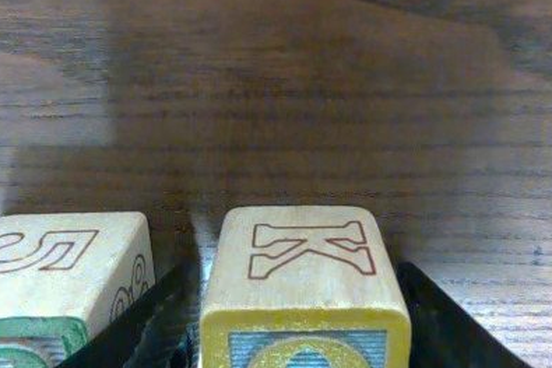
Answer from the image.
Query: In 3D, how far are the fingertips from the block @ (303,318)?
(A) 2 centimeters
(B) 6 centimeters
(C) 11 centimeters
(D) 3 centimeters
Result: D
